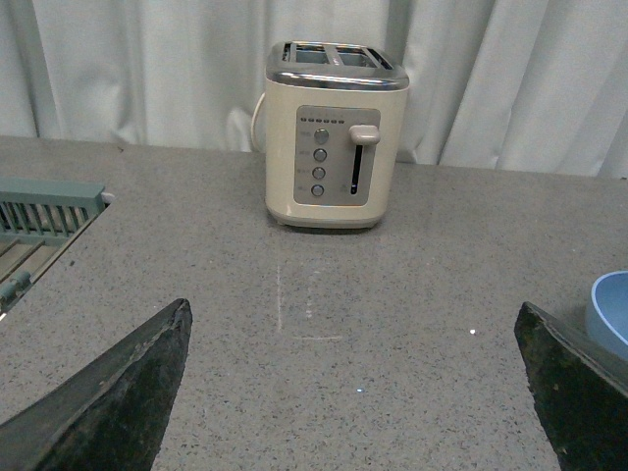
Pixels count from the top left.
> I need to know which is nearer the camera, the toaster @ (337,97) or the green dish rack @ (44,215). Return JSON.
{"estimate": "toaster"}
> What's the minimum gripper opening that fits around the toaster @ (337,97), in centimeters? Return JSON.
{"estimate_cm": 14.4}
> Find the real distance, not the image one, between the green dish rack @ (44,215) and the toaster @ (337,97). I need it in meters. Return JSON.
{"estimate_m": 0.460}
